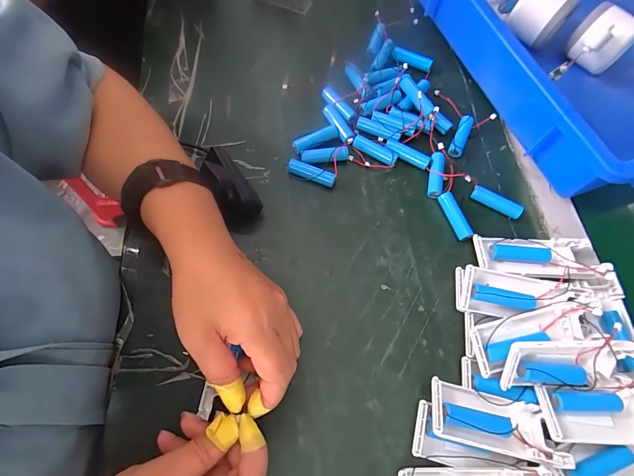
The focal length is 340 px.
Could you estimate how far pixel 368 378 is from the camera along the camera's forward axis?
28.2 centimetres

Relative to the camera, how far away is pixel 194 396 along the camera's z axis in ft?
0.888

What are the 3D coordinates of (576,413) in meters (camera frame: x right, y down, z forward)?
(0.197, 0.133, 0.258)

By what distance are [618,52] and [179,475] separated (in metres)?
0.574

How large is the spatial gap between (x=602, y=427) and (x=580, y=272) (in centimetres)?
12.4

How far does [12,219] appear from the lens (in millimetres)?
216

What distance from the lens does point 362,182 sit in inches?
13.83

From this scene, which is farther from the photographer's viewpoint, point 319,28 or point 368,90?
point 319,28

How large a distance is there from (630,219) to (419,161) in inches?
19.63

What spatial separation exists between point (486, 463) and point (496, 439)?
0.065 ft

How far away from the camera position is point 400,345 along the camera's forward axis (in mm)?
293

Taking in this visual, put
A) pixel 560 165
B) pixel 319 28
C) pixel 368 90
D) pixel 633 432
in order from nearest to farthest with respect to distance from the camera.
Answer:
pixel 633 432 → pixel 560 165 → pixel 368 90 → pixel 319 28

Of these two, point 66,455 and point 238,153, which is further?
point 238,153

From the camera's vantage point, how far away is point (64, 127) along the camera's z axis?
24.6cm

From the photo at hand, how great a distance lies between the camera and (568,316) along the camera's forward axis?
276mm

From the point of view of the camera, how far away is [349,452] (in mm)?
262

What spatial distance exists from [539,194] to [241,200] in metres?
0.305

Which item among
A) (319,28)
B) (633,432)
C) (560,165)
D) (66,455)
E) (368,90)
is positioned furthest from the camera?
(319,28)

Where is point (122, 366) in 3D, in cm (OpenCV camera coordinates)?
(-15.7, 10.4, 27.4)

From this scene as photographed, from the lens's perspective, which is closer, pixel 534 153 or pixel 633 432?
pixel 633 432

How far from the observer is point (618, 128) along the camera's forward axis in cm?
37.8

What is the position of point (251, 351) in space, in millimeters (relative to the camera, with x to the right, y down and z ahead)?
(-42, 73, 219)

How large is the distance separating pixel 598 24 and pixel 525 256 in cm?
27.3
